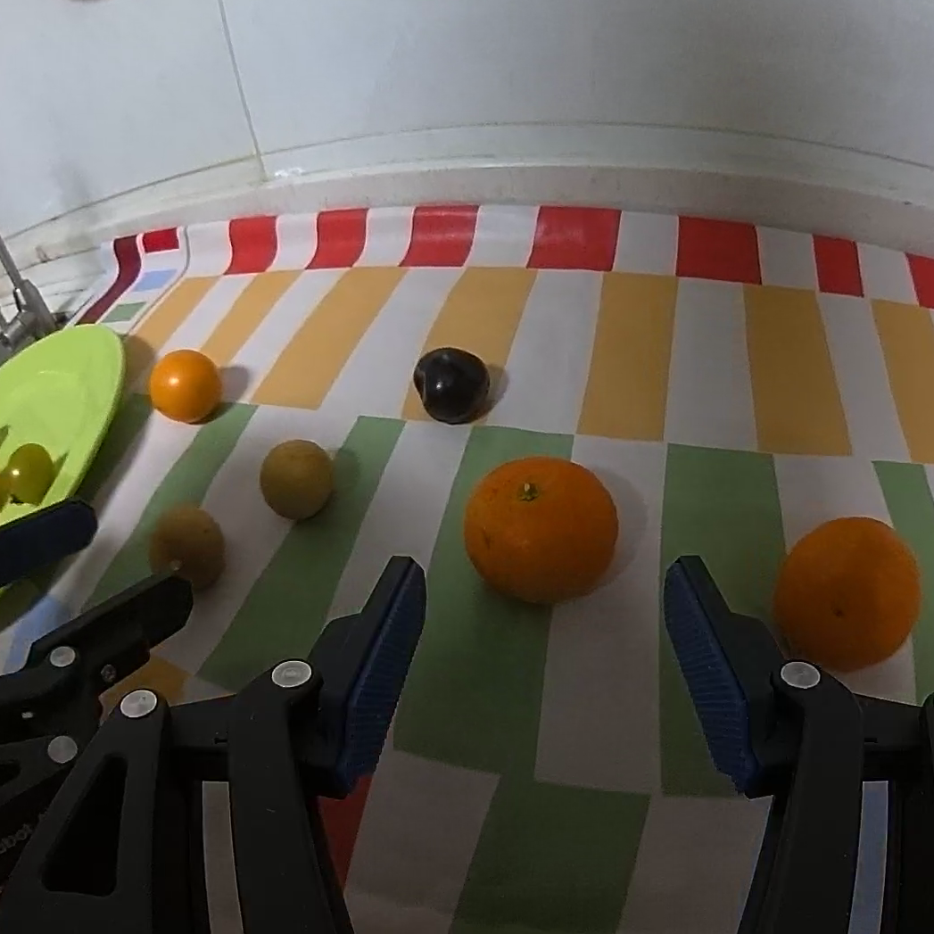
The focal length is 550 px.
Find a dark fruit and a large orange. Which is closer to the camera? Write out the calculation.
Dark fruit: pixel (449, 380), depth ≈ 18.9 cm
Large orange: pixel (538, 529), depth ≈ 13.5 cm
Depths: 13.5 < 18.9
Answer: large orange
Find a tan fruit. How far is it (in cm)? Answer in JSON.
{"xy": [295, 476], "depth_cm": 16.4}
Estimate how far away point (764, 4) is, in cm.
19.4
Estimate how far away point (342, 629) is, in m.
0.09
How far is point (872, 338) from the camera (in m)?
0.22
